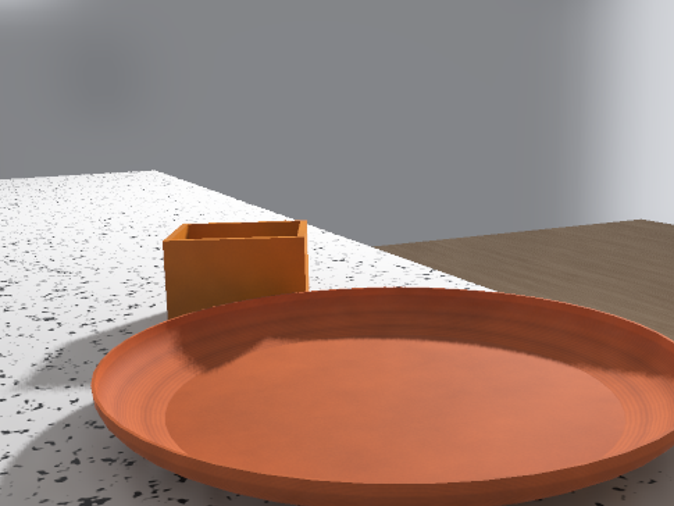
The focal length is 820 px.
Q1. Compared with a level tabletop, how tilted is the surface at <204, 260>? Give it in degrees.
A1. 90 degrees

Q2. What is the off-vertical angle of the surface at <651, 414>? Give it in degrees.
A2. 68 degrees

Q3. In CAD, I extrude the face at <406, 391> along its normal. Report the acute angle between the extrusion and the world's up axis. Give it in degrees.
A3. 0 degrees

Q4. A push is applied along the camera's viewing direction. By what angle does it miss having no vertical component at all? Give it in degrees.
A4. 11 degrees

